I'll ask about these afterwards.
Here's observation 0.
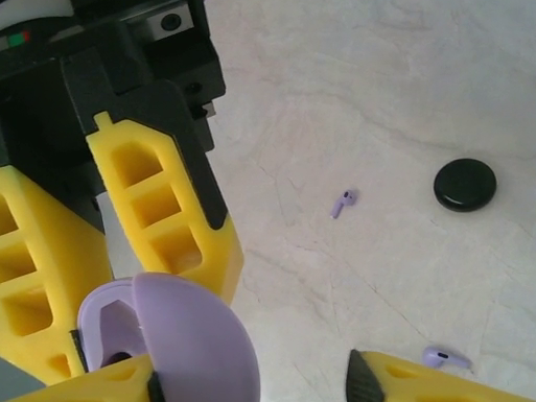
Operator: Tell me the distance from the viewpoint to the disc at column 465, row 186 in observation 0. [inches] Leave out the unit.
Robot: 14.1
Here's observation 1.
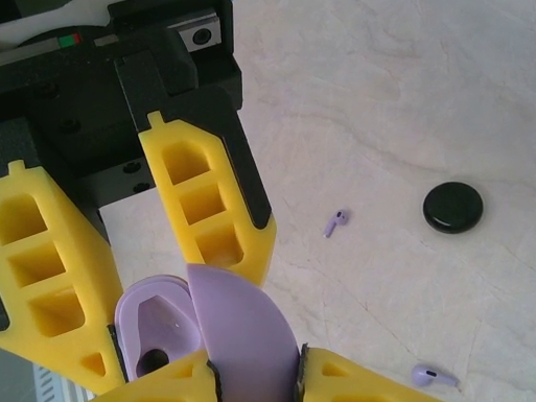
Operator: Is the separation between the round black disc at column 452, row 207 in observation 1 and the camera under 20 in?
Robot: Yep.
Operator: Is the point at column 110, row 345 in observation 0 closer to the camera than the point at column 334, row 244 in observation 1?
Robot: Yep.
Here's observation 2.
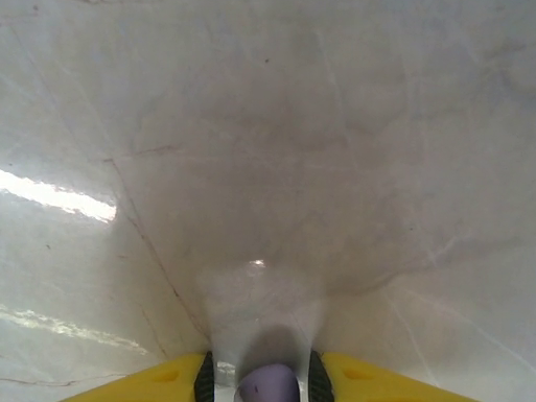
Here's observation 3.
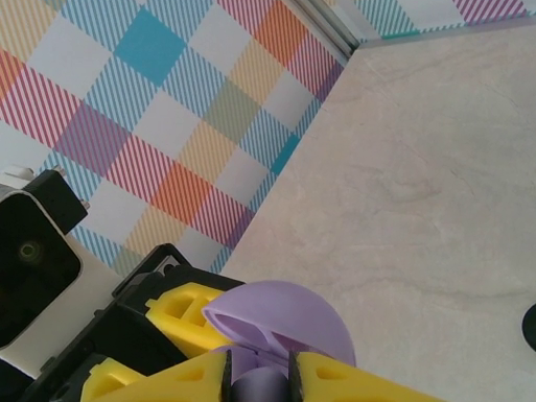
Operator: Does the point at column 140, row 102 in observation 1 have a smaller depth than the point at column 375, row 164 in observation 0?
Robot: Yep.
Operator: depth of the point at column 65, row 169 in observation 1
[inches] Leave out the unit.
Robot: 4.6
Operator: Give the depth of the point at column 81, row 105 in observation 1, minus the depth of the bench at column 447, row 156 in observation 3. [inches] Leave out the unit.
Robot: -15.6
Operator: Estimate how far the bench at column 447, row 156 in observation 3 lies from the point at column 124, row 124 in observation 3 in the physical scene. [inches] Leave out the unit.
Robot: 18.9
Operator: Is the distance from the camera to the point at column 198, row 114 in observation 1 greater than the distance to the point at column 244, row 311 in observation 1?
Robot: Yep.
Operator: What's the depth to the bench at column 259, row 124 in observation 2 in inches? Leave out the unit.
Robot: 2.6
